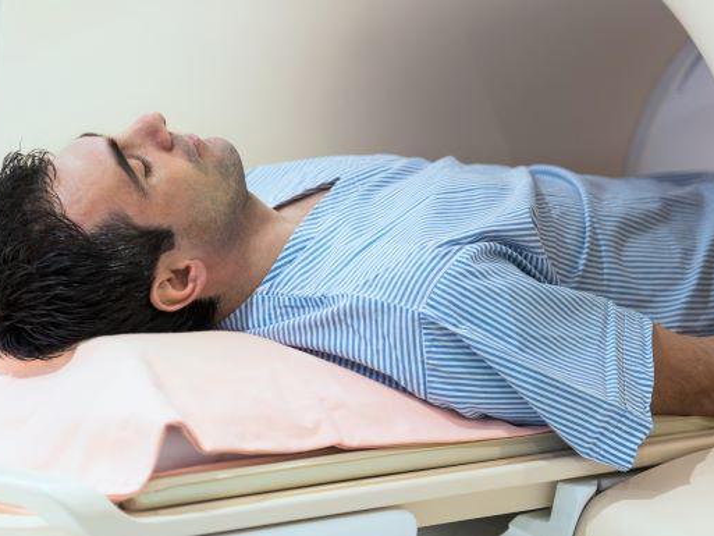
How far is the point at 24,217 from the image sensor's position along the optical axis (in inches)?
48.5

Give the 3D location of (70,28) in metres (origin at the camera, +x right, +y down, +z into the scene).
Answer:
(-0.41, -0.34, 1.64)

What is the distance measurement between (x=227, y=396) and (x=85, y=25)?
79cm

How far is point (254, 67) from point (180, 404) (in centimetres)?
82

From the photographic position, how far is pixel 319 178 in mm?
1534

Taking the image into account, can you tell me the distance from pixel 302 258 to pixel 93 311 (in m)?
0.24

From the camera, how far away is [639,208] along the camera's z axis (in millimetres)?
1518

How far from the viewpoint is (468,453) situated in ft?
3.68

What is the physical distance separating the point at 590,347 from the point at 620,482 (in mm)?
146

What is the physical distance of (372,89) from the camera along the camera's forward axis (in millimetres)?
1822

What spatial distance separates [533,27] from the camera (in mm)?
1919

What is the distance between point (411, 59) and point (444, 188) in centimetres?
53

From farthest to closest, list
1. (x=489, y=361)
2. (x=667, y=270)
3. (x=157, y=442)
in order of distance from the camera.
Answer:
(x=667, y=270) > (x=489, y=361) > (x=157, y=442)

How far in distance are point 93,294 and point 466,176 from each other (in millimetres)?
482

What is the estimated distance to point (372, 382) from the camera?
117 centimetres

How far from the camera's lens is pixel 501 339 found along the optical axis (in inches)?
44.5

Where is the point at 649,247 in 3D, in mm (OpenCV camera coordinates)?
(376, -27, 1468)

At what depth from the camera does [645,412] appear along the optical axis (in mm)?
1125

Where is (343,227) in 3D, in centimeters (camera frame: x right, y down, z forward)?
(-2, -5, 136)

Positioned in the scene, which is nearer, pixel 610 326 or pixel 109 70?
pixel 610 326

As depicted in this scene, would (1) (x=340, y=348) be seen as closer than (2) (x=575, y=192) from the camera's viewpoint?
Yes

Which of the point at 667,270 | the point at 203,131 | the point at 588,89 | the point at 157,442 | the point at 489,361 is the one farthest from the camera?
the point at 588,89

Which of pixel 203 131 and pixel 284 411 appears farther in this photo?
pixel 203 131
